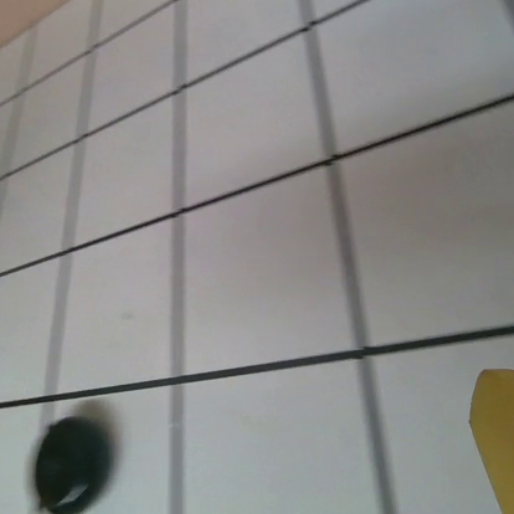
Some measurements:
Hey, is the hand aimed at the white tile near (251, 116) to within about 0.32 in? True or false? False
